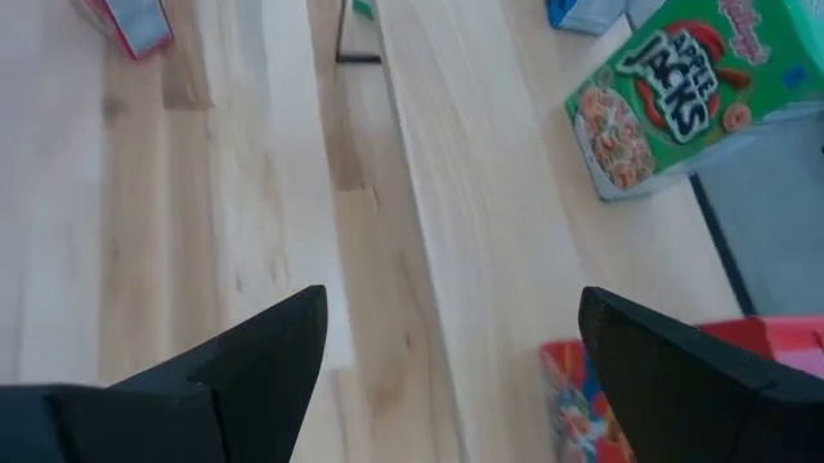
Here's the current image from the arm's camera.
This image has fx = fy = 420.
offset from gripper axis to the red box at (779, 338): right by 0.08 m, down by 0.01 m
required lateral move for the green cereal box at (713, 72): right
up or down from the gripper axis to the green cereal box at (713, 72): up
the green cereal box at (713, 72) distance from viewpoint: 0.18 m
